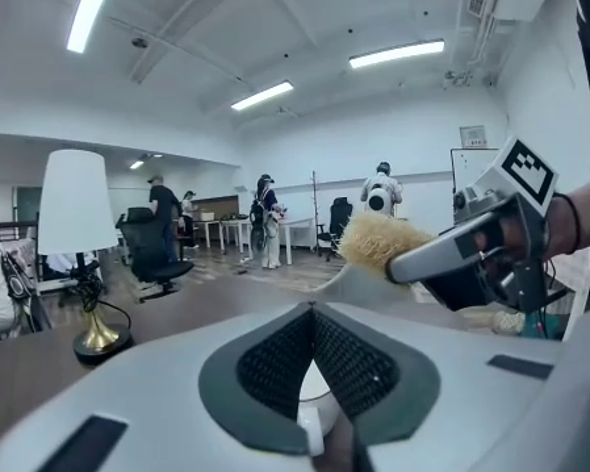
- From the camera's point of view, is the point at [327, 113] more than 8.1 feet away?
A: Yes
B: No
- A: Yes
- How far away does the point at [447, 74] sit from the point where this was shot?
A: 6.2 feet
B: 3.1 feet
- A: 6.2 feet
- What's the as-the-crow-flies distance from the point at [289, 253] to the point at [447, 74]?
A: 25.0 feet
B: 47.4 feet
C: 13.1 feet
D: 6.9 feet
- C: 13.1 feet
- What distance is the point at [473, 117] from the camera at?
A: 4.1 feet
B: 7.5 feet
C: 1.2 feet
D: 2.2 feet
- B: 7.5 feet
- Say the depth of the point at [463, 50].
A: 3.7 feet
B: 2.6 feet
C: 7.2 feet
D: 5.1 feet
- D: 5.1 feet
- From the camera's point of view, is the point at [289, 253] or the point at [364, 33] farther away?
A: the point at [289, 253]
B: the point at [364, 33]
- A: the point at [289, 253]
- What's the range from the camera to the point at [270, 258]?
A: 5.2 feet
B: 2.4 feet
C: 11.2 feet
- C: 11.2 feet
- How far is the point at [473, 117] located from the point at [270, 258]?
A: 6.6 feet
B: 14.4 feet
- B: 14.4 feet
